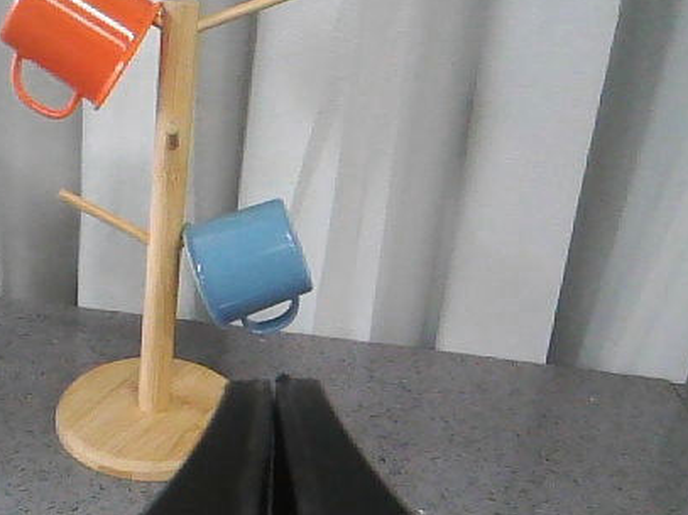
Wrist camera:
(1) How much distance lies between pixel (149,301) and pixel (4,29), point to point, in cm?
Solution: 19.4 centimetres
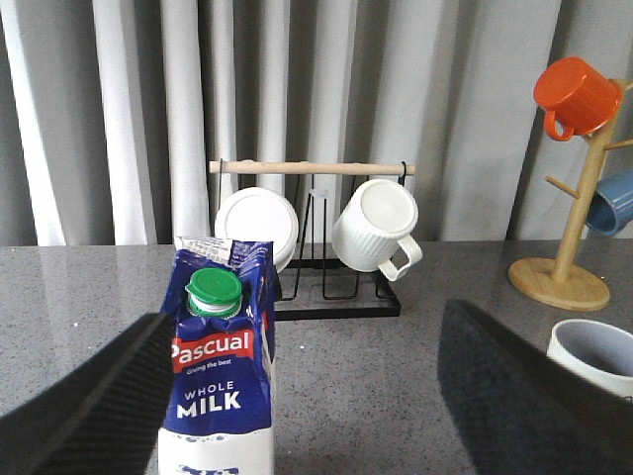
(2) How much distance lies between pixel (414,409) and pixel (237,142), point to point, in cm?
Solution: 43.2 centimetres
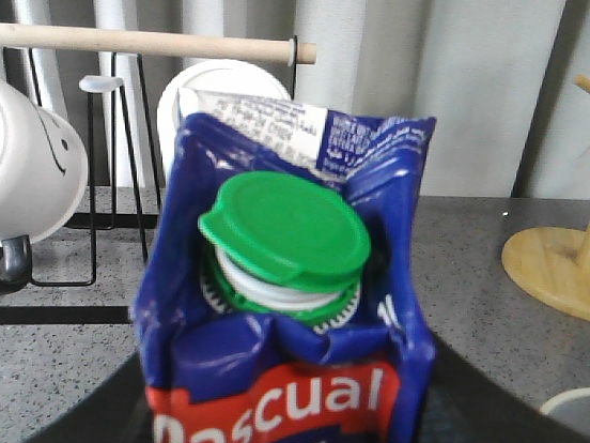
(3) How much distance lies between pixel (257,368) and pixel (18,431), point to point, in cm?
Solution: 25.7 centimetres
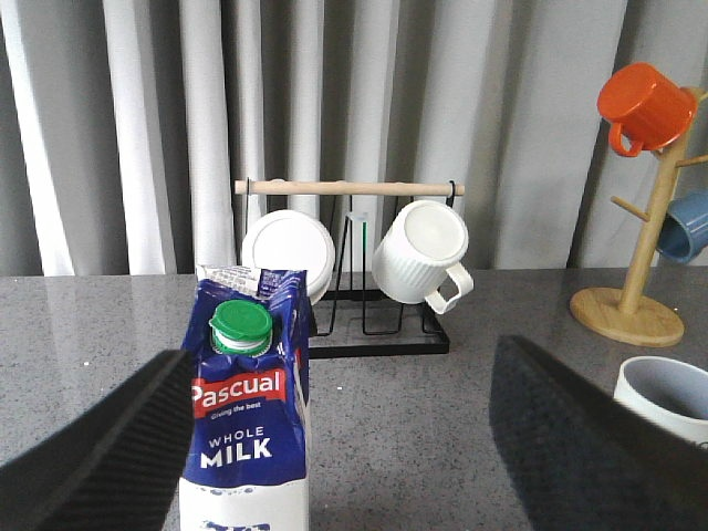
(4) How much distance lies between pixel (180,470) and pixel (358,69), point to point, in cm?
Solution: 61.8 centimetres
